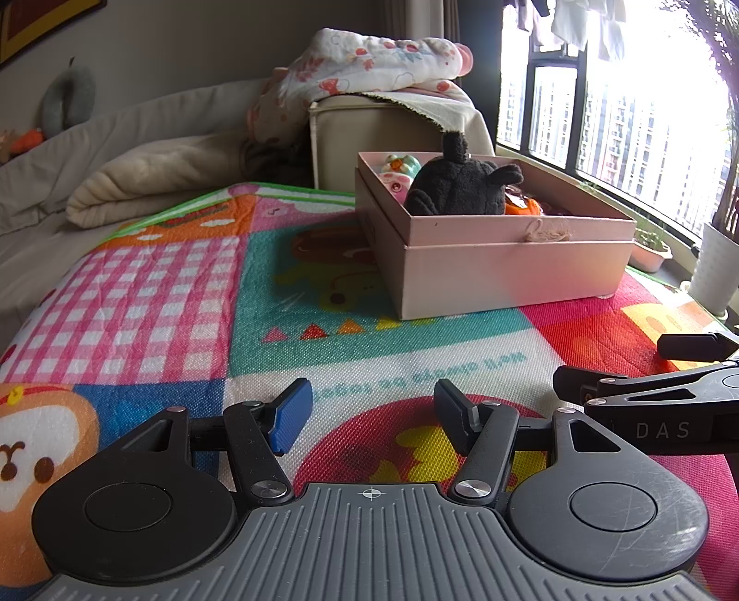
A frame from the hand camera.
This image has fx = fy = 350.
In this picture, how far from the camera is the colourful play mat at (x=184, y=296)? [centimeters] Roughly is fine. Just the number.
24
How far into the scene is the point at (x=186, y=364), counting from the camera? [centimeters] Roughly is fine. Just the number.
18
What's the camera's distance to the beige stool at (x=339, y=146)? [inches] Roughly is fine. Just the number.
17
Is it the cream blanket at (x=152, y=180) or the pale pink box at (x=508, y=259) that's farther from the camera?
cream blanket
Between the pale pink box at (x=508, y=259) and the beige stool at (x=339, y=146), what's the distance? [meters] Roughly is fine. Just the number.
0.32
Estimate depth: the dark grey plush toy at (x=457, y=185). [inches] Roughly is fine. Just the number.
8
